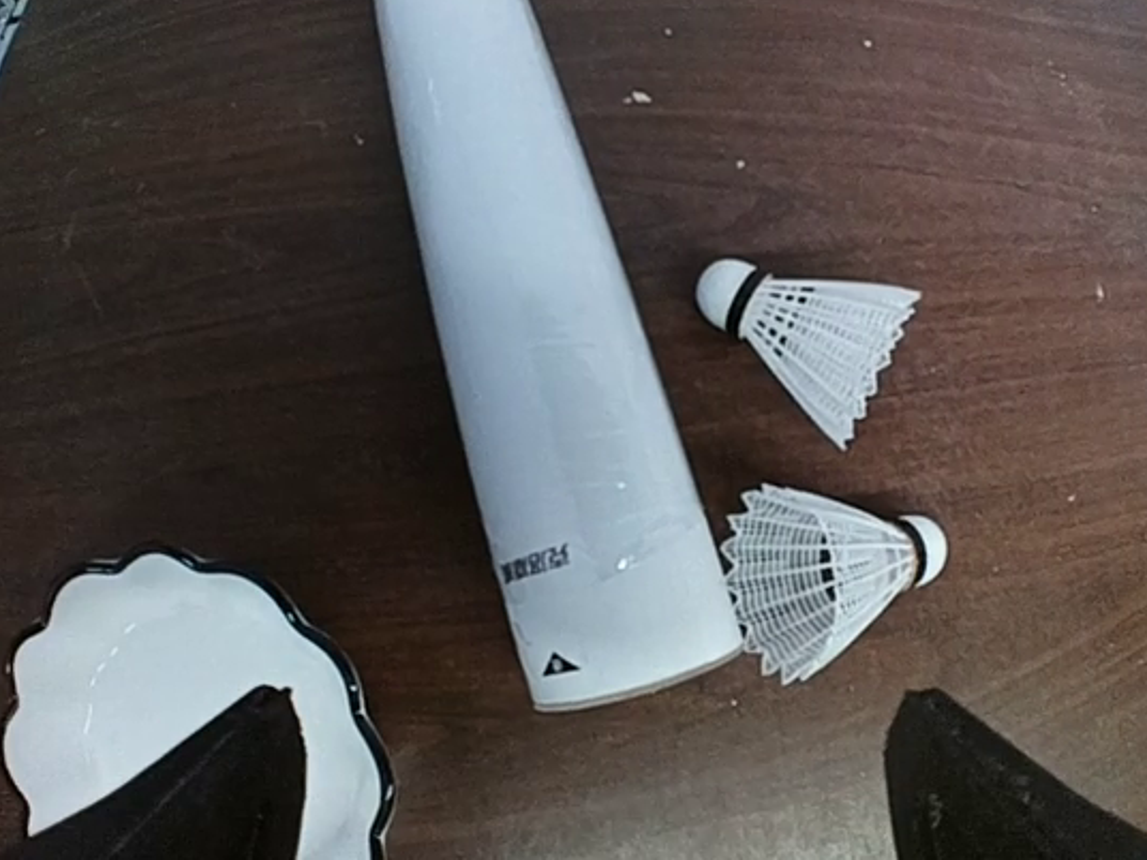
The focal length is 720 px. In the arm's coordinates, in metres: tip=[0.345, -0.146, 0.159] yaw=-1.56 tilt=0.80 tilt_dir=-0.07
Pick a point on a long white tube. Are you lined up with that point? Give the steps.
Long white tube: pixel (602, 544)
Going straight down, the gripper lands at: (566, 693)
Error right in the image ≈ 0.009 m
Error up in the image ≈ 0.040 m
Image right, in the arm's axes = (cos(yaw), sin(yaw)) = (cos(-1.56), sin(-1.56)) = (0.011, -1.000)
Image up, in the arm's axes = (-sin(yaw), cos(yaw)) = (1.000, 0.011)
Move = error right × image right + error up × image up = 0.009 × (0.011, -1.000) + 0.040 × (1.000, 0.011) = (0.040, -0.009) m
New position = tip + move = (0.345, -0.146) + (0.040, -0.009) = (0.385, -0.155) m
Length of the move = √(0.040² + (-0.009)²) = 0.041 m
Lined up (within 0.02 m)? 0.041 ≥ 0.02, so no
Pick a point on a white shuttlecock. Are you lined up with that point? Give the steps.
White shuttlecock: pixel (824, 336)
Going straight down, the gripper lands at: (566, 693)
Error right in the image ≈ 0.088 m
Error up in the image ≈ 0.114 m
Image right, in the arm's axes = (cos(yaw), sin(yaw)) = (cos(-1.56), sin(-1.56)) = (0.011, -1.000)
Image up, in the arm's axes = (-sin(yaw), cos(yaw)) = (1.000, 0.011)
Move = error right × image right + error up × image up = 0.088 × (0.011, -1.000) + 0.114 × (1.000, 0.011) = (0.115, -0.087) m
New position = tip + move = (0.345, -0.146) + (0.115, -0.087) = (0.460, -0.233) m
Length of the move = √(0.115² + (-0.087)²) = 0.144 m
Lined up (within 0.02 m)? 0.144 ≥ 0.02, so no
